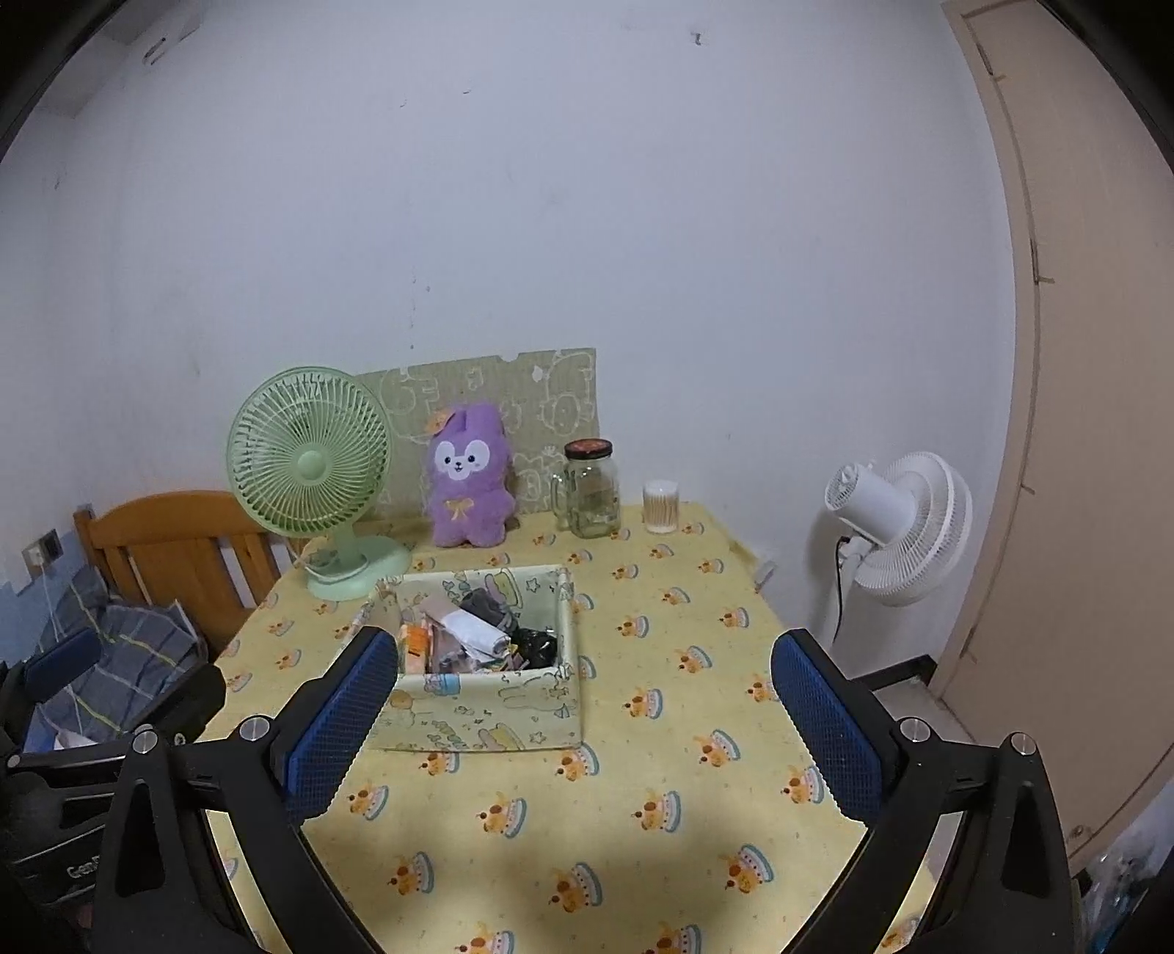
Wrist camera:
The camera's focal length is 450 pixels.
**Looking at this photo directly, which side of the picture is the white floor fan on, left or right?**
right

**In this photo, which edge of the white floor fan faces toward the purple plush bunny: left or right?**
left

